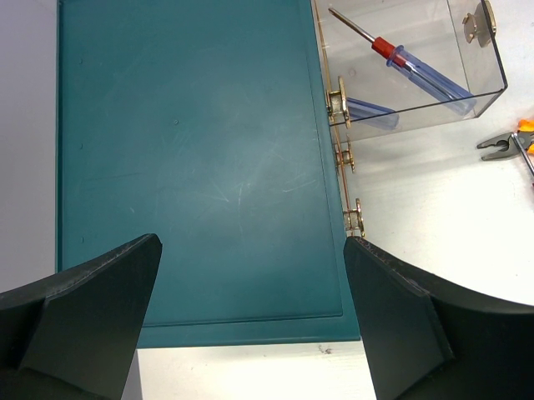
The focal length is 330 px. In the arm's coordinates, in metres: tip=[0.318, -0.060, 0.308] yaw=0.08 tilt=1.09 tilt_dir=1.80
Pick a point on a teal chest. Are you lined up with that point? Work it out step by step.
Teal chest: pixel (191, 167)
Spot straight below the gripper: (283, 249)
Error right in the picture ≈ -0.069 m
Error up in the picture ≈ 0.062 m
Picture right, in the arm's axes = (cos(yaw), sin(yaw)) = (cos(0.08), sin(0.08)) = (0.997, 0.080)
Picture up, in the arm's axes = (-sin(yaw), cos(yaw)) = (-0.080, 0.997)
Move = error right × picture right + error up × picture up = -0.069 × (0.997, 0.080) + 0.062 × (-0.080, 0.997) = (-0.074, 0.056) m
New position = tip + move = (0.318, -0.060) + (-0.074, 0.056) = (0.244, -0.004) m
Distance to move = √((-0.074)² + 0.056²) = 0.093 m
Lined up (within 0.02 m)? 0.093 ≥ 0.02, so no
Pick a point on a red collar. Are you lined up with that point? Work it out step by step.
Red collar: pixel (384, 47)
Spot straight below the gripper: (283, 249)
Error right in the picture ≈ 0.083 m
Error up in the picture ≈ 0.214 m
Picture right, in the arm's axes = (cos(yaw), sin(yaw)) = (cos(0.08), sin(0.08)) = (0.997, 0.080)
Picture up, in the arm's axes = (-sin(yaw), cos(yaw)) = (-0.080, 0.997)
Move = error right × picture right + error up × picture up = 0.083 × (0.997, 0.080) + 0.214 × (-0.080, 0.997) = (0.066, 0.220) m
New position = tip + move = (0.318, -0.060) + (0.066, 0.220) = (0.384, 0.160) m
Distance to move = √(0.066² + 0.220²) = 0.230 m
Lined up (within 0.02 m)? 0.230 ≥ 0.02, so no
